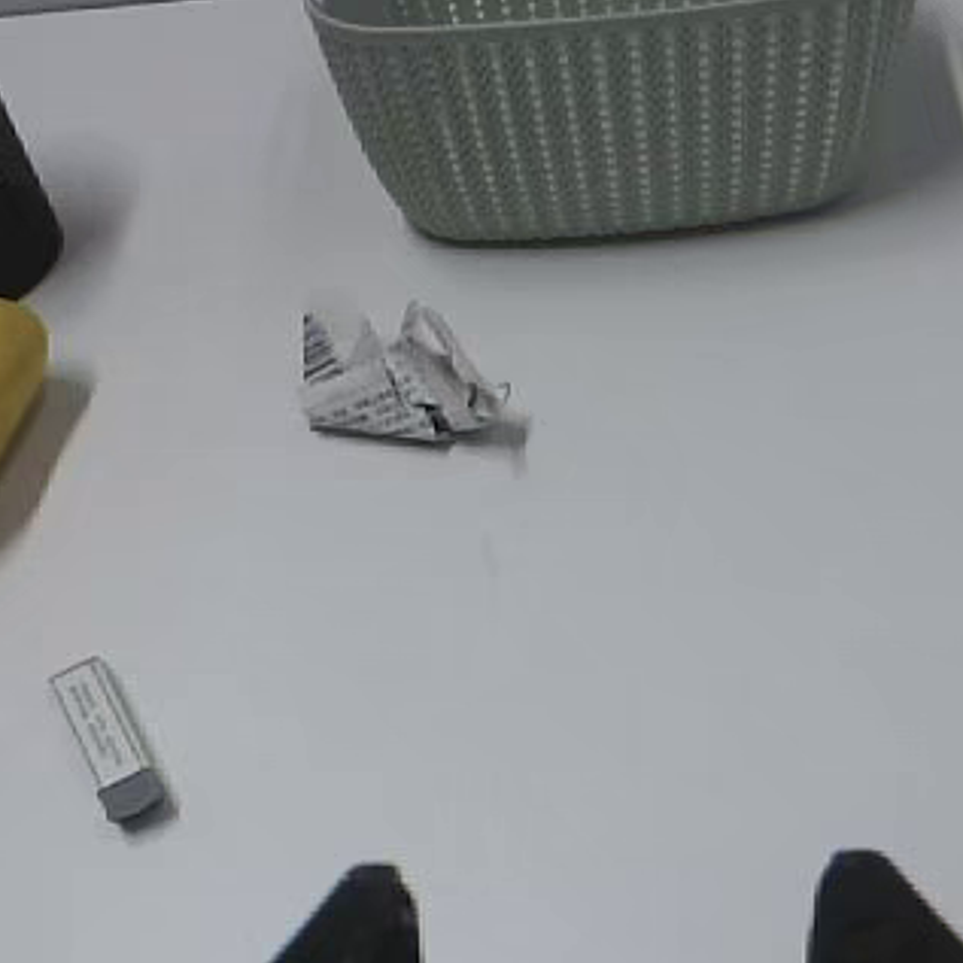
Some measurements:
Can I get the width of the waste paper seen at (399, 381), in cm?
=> about 4.2 cm
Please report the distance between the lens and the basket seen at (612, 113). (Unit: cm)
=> about 46.5 cm
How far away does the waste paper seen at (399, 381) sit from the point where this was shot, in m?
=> about 0.473 m
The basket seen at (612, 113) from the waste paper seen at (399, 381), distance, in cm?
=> about 10.6 cm
